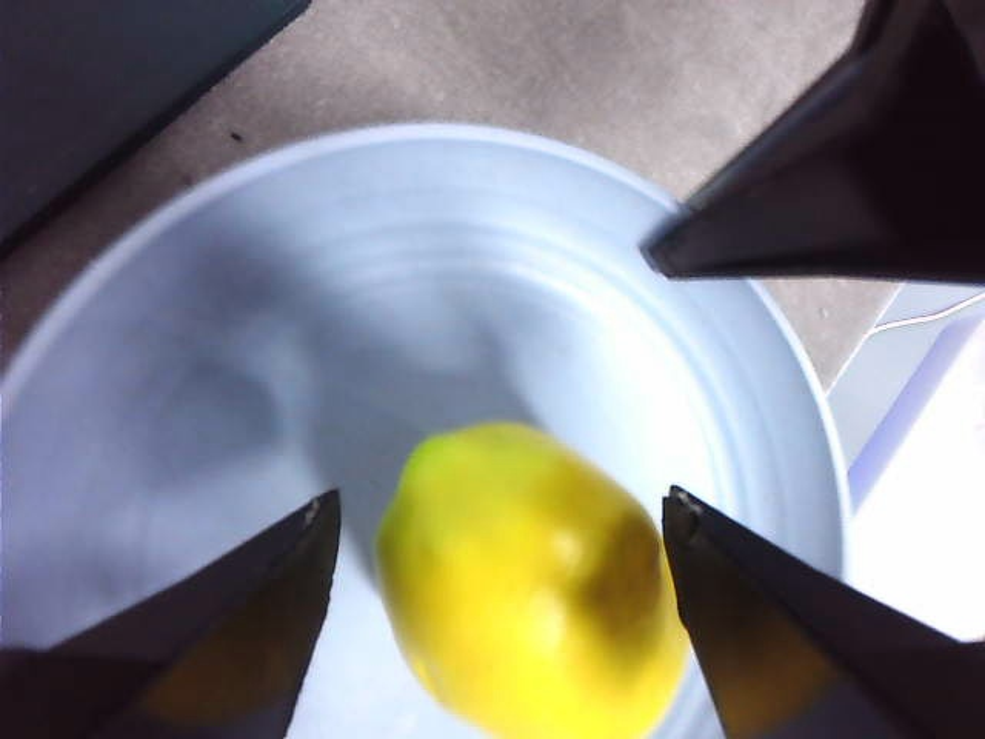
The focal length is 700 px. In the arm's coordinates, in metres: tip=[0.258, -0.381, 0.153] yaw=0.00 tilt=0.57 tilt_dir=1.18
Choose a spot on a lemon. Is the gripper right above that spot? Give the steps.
Lemon: at (531, 576)
Spot straight below the gripper: (503, 511)
Offset right in the image: about 0.002 m
Offset up in the image: about -0.011 m
Image right, in the arm's axes = (cos(yaw), sin(yaw)) = (cos(0.00), sin(0.00)) = (1.000, 0.000)
Image up, in the arm's axes = (-sin(yaw), cos(yaw)) = (0.000, 1.000)
Move = offset right * image right + offset up * image up = 0.002 * (1.000, 0.000) + (-0.011) * (0.000, 1.000) = (0.002, -0.011) m
New position = tip + move = (0.258, -0.381) + (0.002, -0.011) = (0.260, -0.392) m
Distance to move = sqrt(0.002^2 + (-0.011)^2) = 0.011 m
Lined up (within 0.02 m)? 0.011 < 0.02, so yes
